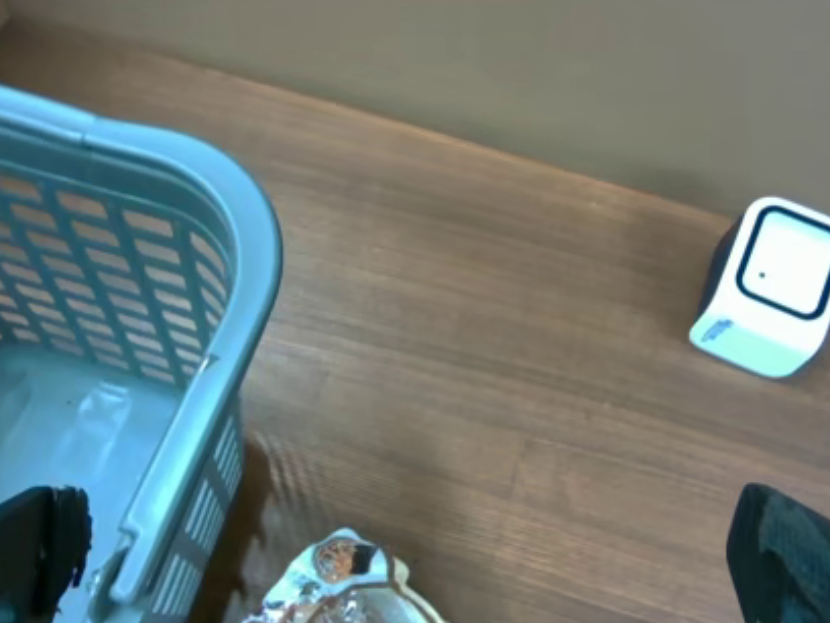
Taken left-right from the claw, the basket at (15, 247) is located 22.4 cm to the left.
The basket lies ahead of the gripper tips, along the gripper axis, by 28.0 cm.
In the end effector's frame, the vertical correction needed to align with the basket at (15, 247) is 7.3 cm down.
